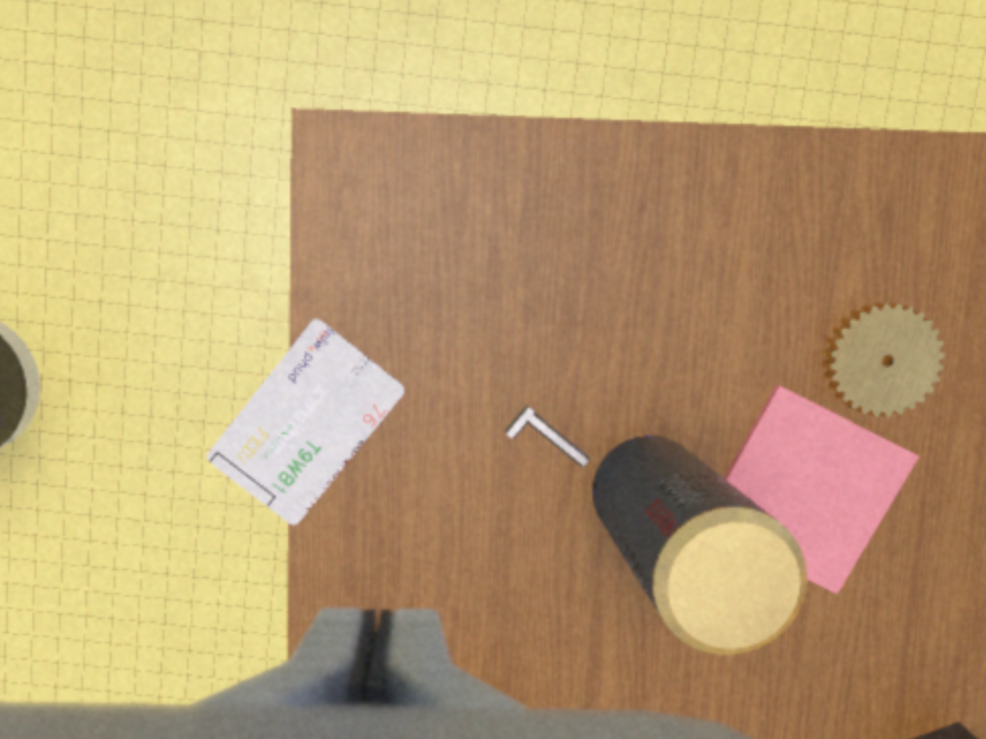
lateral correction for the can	Right.
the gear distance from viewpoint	43.9 cm.
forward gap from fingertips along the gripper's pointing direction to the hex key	30.6 cm.
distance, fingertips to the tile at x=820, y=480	36.5 cm.
